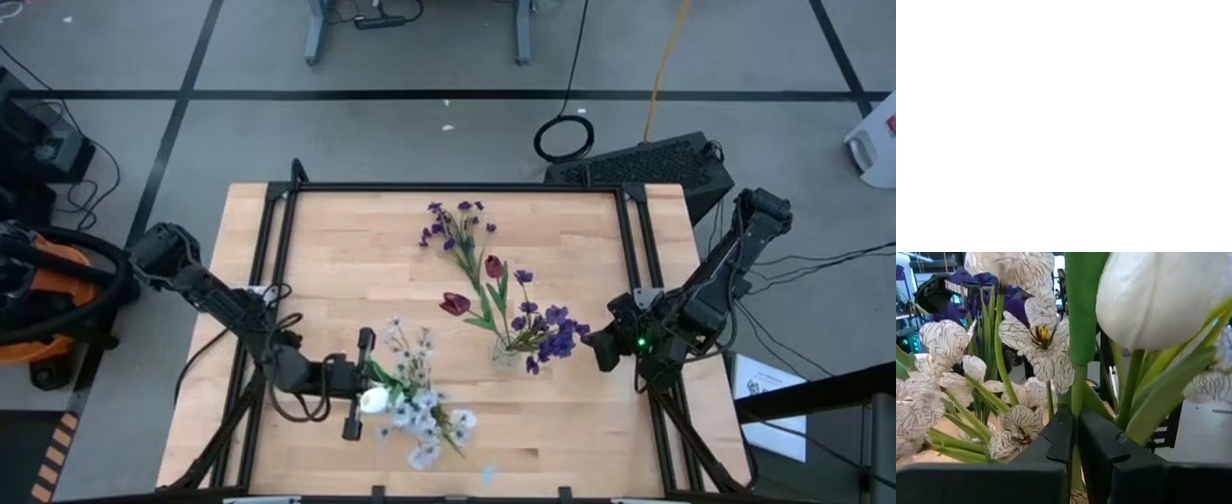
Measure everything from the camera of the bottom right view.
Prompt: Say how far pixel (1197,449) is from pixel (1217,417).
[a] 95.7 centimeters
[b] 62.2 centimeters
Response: [b]

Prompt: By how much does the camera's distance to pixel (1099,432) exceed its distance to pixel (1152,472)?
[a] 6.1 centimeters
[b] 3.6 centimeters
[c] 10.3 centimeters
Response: [b]

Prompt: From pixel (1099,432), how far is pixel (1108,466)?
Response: 1.5 centimeters

